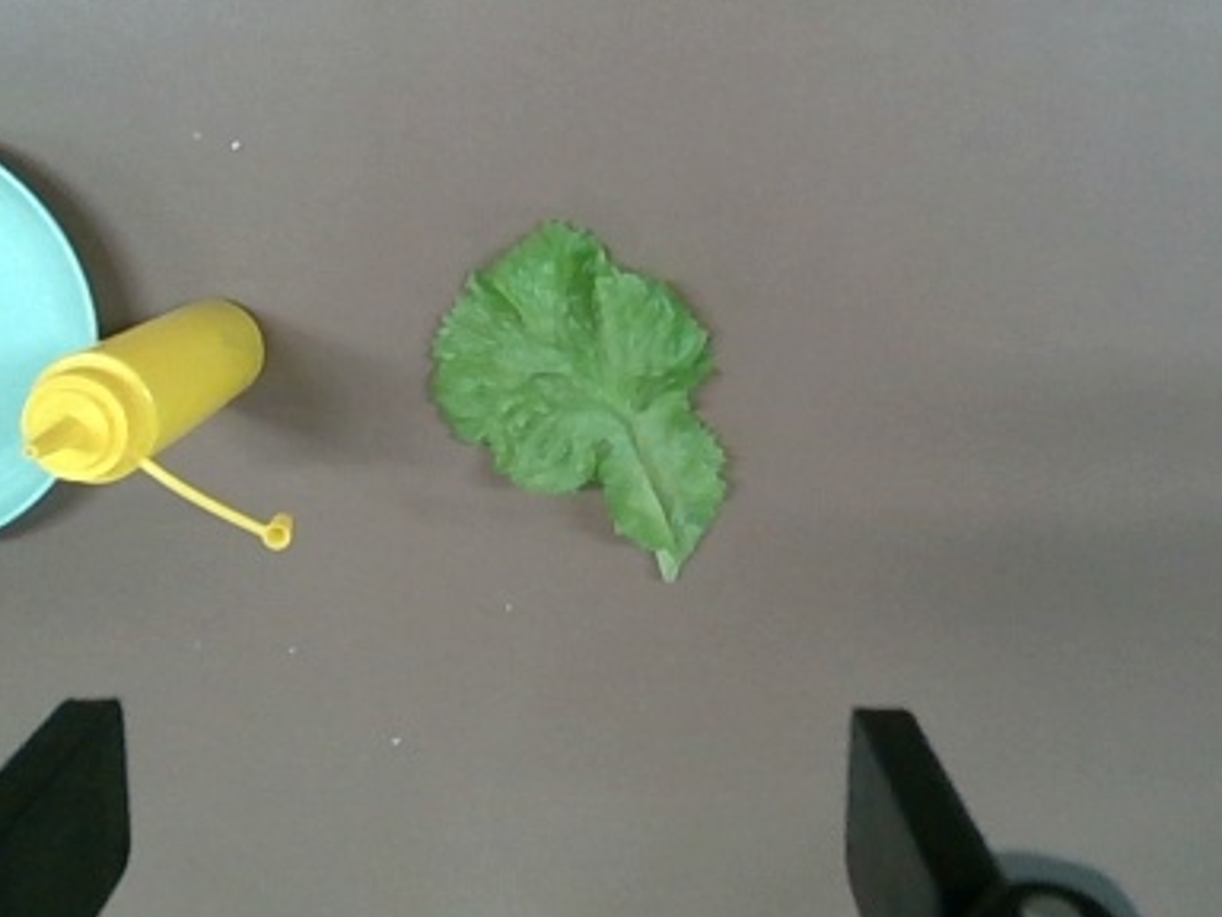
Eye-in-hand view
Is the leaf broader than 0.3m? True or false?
false
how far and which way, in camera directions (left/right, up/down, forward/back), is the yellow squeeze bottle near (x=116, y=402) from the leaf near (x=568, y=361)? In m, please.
left: 0.152m; down: 0.006m; back: 0.135m
